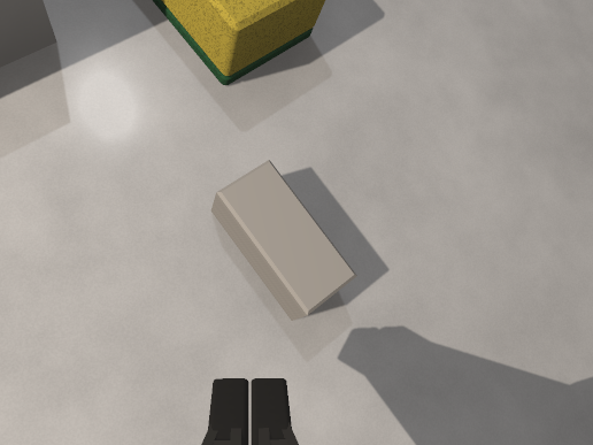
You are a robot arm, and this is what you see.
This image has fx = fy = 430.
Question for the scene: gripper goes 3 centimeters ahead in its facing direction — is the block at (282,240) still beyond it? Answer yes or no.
yes
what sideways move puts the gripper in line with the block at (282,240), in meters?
I'd say 0.013 meters to the right.
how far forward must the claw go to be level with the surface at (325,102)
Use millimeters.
About 133 millimeters.
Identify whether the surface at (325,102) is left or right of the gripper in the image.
Right!
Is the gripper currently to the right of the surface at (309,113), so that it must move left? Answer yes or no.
no
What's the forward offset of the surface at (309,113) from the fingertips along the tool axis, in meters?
0.128 meters ahead.
